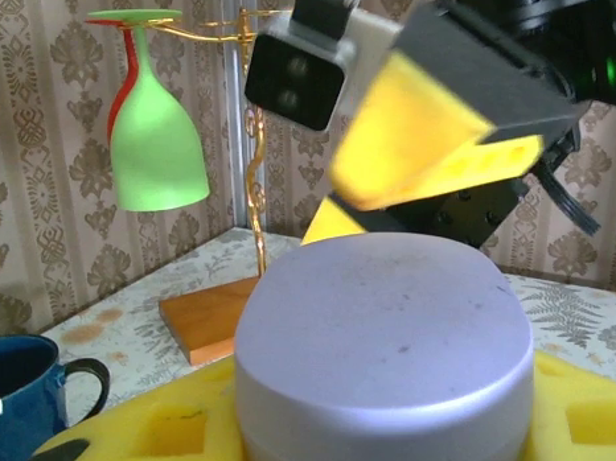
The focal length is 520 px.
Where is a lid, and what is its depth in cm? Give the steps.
Position in the image: (384, 344)
Edges: (234, 356), (532, 356)
Apparent size = 532 - 234 = 298 px
True size ~ 3.7 cm
Depth = focal length * true size / apparent size = 520 * 3.7 / 298 = 6.5 cm
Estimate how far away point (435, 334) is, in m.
0.064
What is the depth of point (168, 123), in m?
0.449
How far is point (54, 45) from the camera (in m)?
0.554
